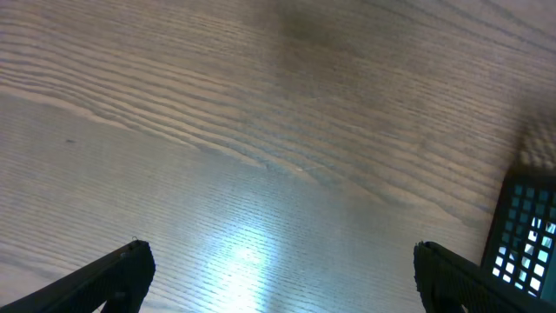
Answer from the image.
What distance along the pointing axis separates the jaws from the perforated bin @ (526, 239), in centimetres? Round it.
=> About 14 cm.
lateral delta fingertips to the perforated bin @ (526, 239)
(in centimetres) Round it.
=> From here, 24 cm right.
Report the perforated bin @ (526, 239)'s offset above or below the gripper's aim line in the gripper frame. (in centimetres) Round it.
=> You'd move 12 cm down.
